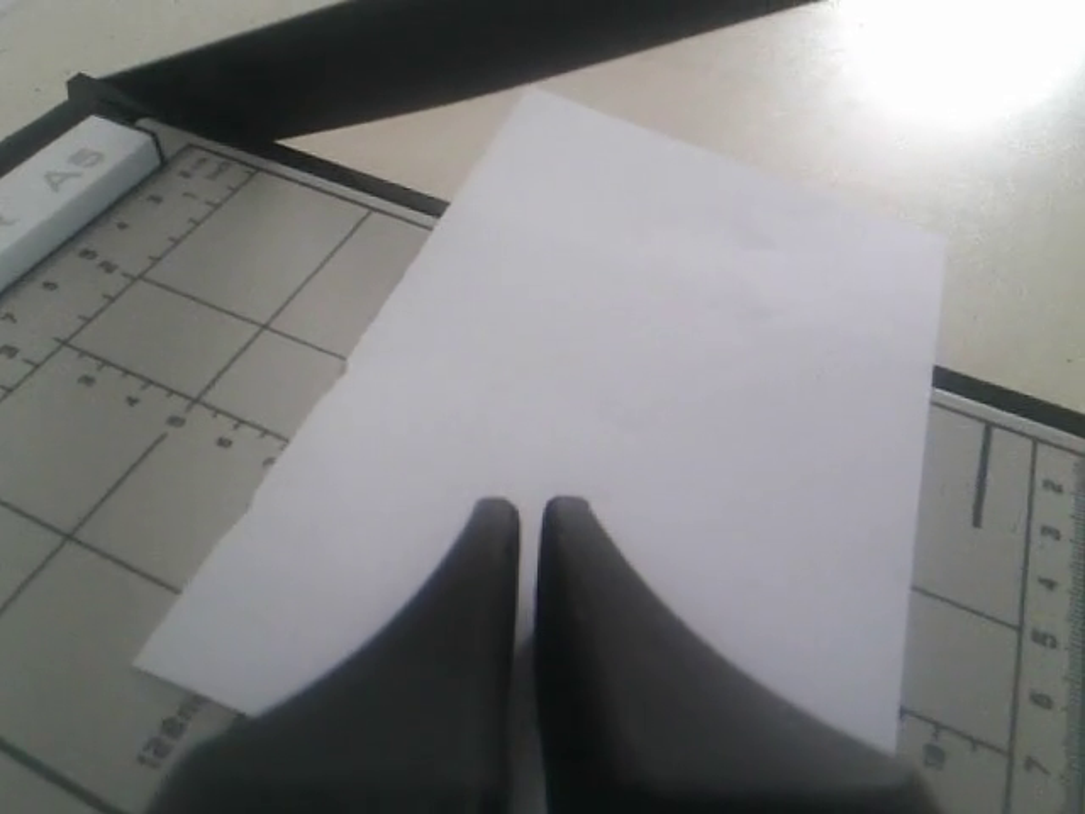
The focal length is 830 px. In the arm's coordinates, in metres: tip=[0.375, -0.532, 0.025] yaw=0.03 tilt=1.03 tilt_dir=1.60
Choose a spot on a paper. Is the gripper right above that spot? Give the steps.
Paper: pixel (650, 329)
Where the gripper would land: (549, 618)
Gap right in the picture ≈ 0.021 m
Gap up in the picture ≈ 0.061 m
Picture right, in the arm's axes = (cos(yaw), sin(yaw)) = (cos(0.03), sin(0.03)) = (1.000, 0.030)
Picture up, in the arm's axes = (-sin(yaw), cos(yaw)) = (-0.030, 1.000)
Move = gap right × picture right + gap up × picture up = 0.021 × (1.000, 0.030) + 0.061 × (-0.030, 1.000) = (0.019, 0.062) m
Goal = tip + move = (0.375, -0.532) + (0.019, 0.062) = (0.394, -0.470) m
Length of the move = √(0.019² + 0.062²) = 0.065 m
Lined up (within 0.02 m)? 0.065 ≥ 0.02, so no
